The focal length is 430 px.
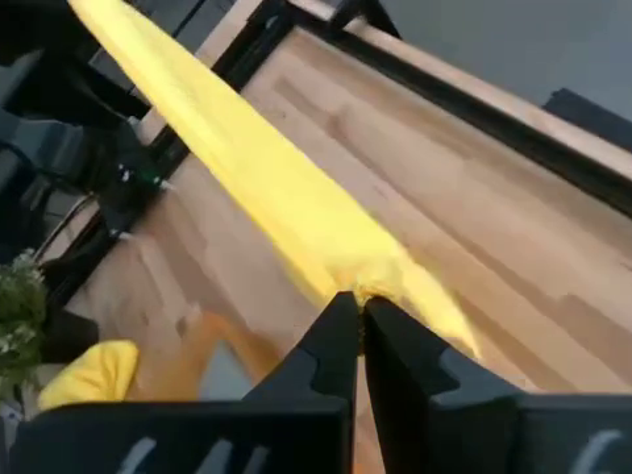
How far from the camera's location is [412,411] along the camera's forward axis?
0.064 meters

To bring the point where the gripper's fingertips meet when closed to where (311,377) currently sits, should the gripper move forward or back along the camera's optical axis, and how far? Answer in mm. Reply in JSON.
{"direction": "back", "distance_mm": 45}

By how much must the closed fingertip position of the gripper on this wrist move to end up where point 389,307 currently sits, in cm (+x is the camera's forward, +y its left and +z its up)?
(-1.5, -0.5, 0.3)

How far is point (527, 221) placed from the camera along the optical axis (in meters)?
0.368

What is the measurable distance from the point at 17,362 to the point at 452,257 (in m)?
0.521

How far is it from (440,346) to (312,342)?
2.2cm

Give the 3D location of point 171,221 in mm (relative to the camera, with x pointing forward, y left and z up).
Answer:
(645, 217, 23)

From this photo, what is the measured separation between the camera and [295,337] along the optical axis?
453 mm

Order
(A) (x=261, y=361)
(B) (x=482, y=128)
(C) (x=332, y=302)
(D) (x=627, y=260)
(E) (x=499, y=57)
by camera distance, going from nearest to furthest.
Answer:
(C) (x=332, y=302) < (D) (x=627, y=260) < (B) (x=482, y=128) < (A) (x=261, y=361) < (E) (x=499, y=57)

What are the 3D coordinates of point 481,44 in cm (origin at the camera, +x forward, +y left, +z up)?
(152.1, -59.5, 69.3)

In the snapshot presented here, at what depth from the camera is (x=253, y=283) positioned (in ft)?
1.683

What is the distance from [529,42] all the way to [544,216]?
134.0 centimetres

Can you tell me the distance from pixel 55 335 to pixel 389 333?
2.074ft

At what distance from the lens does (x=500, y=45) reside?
1.475m

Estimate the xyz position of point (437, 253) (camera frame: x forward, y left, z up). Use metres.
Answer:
(0.402, -0.115, -0.016)

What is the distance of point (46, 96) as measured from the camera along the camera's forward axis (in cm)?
94.1

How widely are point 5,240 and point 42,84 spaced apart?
1.150 ft

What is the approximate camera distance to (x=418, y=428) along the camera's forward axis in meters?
0.062

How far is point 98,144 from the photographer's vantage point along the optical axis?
609mm

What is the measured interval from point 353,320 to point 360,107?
1.546ft

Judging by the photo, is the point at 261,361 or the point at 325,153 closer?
the point at 261,361

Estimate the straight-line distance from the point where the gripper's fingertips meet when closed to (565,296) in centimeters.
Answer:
29.1

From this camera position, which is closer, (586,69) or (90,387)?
(90,387)

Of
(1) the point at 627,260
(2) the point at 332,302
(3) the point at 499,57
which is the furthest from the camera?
(3) the point at 499,57

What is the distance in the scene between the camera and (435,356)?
0.070 meters

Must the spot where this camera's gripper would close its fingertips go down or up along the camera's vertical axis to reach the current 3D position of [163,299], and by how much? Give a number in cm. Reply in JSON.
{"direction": "down", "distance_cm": 6.8}

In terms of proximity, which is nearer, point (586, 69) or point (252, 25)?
point (252, 25)
